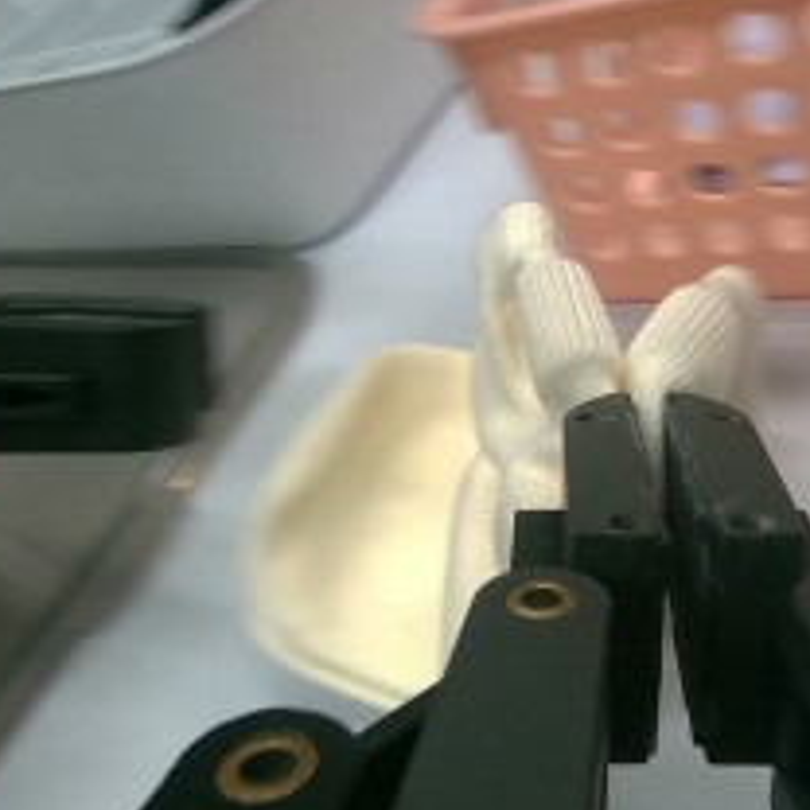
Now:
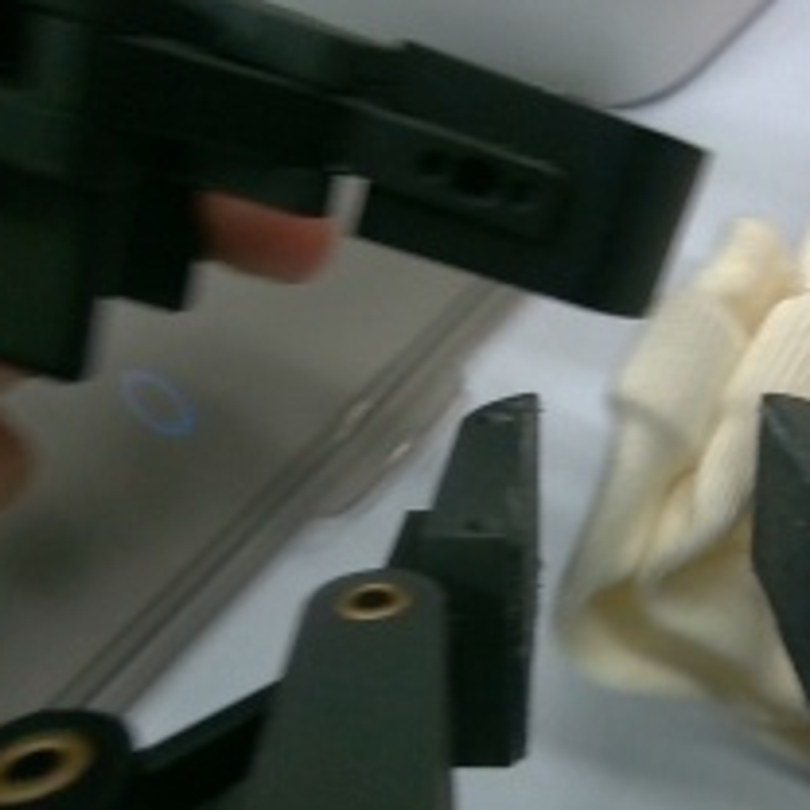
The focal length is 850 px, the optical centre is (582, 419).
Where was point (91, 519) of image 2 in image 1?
out of view
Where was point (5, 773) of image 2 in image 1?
on the gripper
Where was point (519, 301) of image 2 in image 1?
[225, 433]
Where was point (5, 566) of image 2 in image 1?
out of view
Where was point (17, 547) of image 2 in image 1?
out of view
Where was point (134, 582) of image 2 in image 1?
out of view
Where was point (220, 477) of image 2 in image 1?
out of view
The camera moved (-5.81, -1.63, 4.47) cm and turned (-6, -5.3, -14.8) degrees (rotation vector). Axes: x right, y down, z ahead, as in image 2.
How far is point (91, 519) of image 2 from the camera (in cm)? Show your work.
Match in image 1: out of view, so can't triangulate
Depth by eye: about 18.2 cm
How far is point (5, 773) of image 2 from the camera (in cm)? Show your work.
Match in image 1: it moves with the camera, so can't triangulate
Depth by eye: about 5.4 cm
